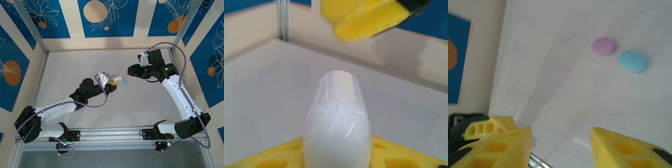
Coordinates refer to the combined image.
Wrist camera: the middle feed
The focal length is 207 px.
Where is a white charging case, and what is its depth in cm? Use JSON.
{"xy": [336, 137], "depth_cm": 5.6}
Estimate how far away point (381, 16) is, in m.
0.17
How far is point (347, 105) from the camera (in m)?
0.06
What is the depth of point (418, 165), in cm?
6.0
